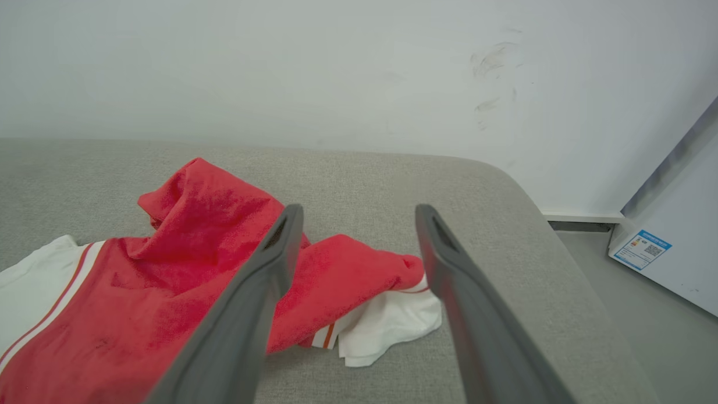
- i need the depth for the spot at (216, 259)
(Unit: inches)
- Close to 9.9 in.
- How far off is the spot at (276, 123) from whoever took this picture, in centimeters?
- About 60.8 cm from the camera.
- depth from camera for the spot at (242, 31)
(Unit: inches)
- About 19.3 in from the camera.
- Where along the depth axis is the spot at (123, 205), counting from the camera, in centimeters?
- Estimated at 31.4 cm.
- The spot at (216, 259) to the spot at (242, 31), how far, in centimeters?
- Looks like 43.6 cm.
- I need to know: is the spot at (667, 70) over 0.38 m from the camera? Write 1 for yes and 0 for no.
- 1
